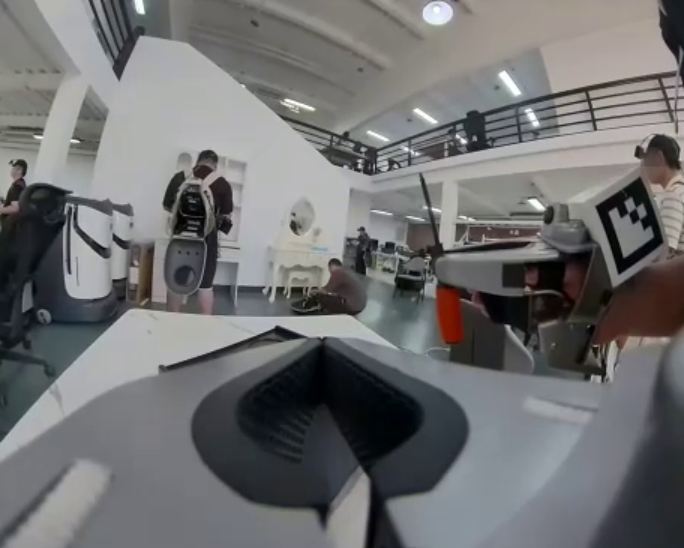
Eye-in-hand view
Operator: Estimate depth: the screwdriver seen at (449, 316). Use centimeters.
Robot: Approximately 20.1cm.
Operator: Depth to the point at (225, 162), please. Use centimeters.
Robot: Approximately 250.8cm.
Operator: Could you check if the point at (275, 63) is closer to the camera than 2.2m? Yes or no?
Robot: No.
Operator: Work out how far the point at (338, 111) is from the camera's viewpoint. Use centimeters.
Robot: Approximately 553.2cm.
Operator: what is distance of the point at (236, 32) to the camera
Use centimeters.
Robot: Approximately 291.0cm.
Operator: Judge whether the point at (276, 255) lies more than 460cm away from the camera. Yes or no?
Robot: No.
